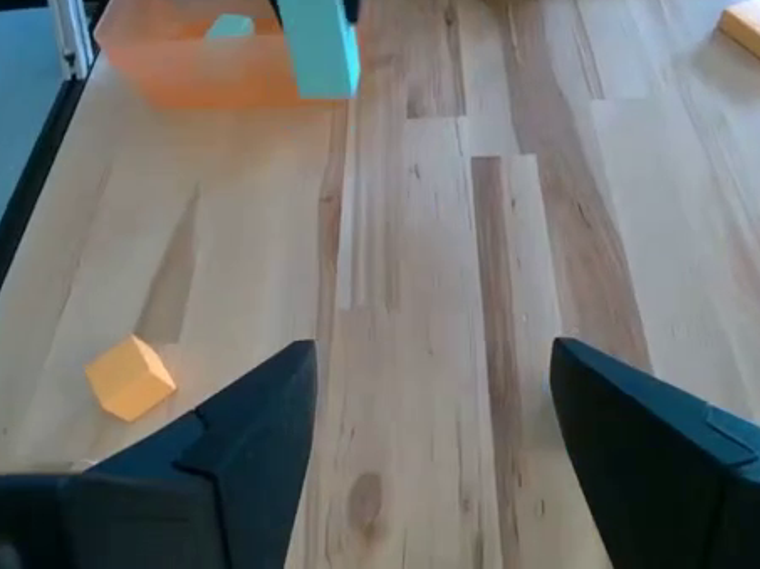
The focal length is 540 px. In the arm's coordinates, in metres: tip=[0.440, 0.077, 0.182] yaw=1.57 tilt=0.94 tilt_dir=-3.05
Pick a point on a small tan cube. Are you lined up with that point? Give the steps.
Small tan cube: at (130, 376)
Going straight down, the gripper lands at: (454, 513)
Gap right in the image ≈ -0.166 m
Gap up in the image ≈ 0.062 m
Image right, in the arm's axes = (cos(yaw), sin(yaw)) = (cos(1.57), sin(1.57)) = (0.001, 1.000)
Image up, in the arm's axes = (-sin(yaw), cos(yaw)) = (-1.000, 0.001)
Move = gap right * image right + gap up * image up = -0.166 * (0.001, 1.000) + 0.062 * (-1.000, 0.001) = (-0.062, -0.166) m
Target = tip + move = (0.440, 0.077) + (-0.062, -0.166) = (0.378, -0.089) m
Distance to move = sqrt((-0.062)^2 + (-0.166)^2) = 0.177 m
Lined up (within 0.02 m)? 0.177 >= 0.02, so no
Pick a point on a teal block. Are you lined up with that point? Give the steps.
Teal block: at (319, 32)
Going straight down, the gripper lands at: (454, 513)
Gap right in the image ≈ -0.054 m
Gap up in the image ≈ 0.207 m
Image right, in the arm's axes = (cos(yaw), sin(yaw)) = (cos(1.57), sin(1.57)) = (0.001, 1.000)
Image up, in the arm's axes = (-sin(yaw), cos(yaw)) = (-1.000, 0.001)
Move = gap right * image right + gap up * image up = -0.054 * (0.001, 1.000) + 0.207 * (-1.000, 0.001) = (-0.207, -0.054) m
Target = tip + move = (0.440, 0.077) + (-0.207, -0.054) = (0.233, 0.023) m
Distance to move = sqrt((-0.207)^2 + (-0.054)^2) = 0.214 m
Lined up (within 0.02 m)? 0.214 >= 0.02, so no
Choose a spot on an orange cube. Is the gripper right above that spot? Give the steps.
Orange cube: at (755, 24)
Going straight down, the gripper lands at: (454, 513)
Gap right in the image ≈ 0.239 m
Gap up in the image ≈ 0.321 m
Image right, in the arm's axes = (cos(yaw), sin(yaw)) = (cos(1.57), sin(1.57)) = (0.001, 1.000)
Image up, in the arm's axes = (-sin(yaw), cos(yaw)) = (-1.000, 0.001)
Move = gap right * image right + gap up * image up = 0.239 * (0.001, 1.000) + 0.321 * (-1.000, 0.001) = (-0.321, 0.239) m
Target = tip + move = (0.440, 0.077) + (-0.321, 0.239) = (0.119, 0.316) m
Distance to move = sqrt((-0.321)^2 + 0.239^2) = 0.400 m
Lined up (within 0.02 m)? 0.400 >= 0.02, so no
